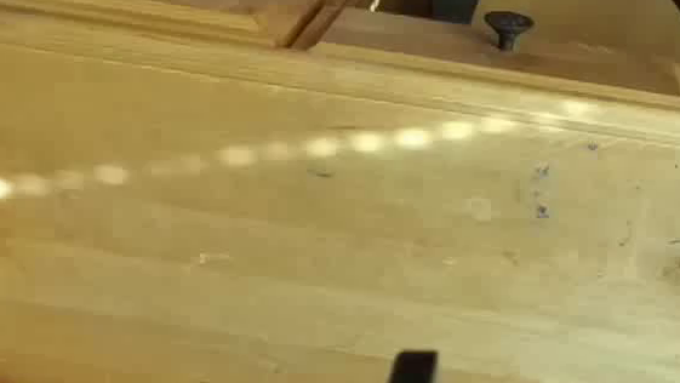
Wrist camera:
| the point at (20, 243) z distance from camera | 60.1 centimeters. |
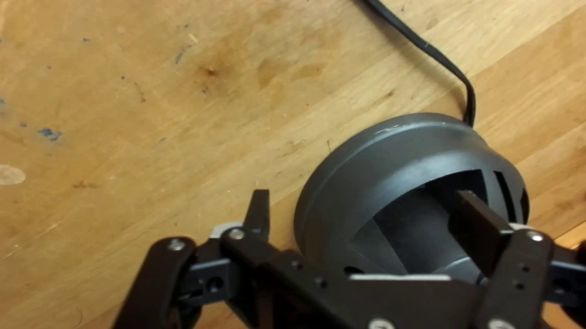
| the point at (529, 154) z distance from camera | 29.5 centimeters. |
